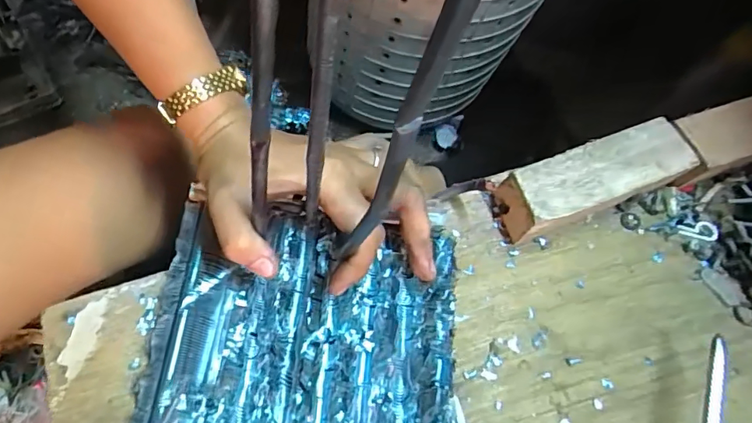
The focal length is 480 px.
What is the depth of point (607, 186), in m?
0.29
